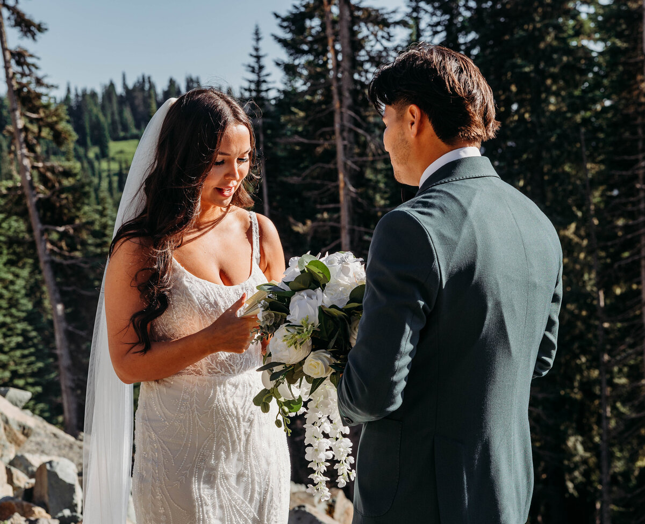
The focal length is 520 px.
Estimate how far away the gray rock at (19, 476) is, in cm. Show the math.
Opposite edges: (5, 468), (34, 485)
True span ≈ 37.0 cm
Span in the image = √((34 − 5)² + (485 − 468)²) = 34 px
Distance from the camera = focal length × true span ÷ span in the image = 520 × 37.0 ÷ 34 = 565.9 cm
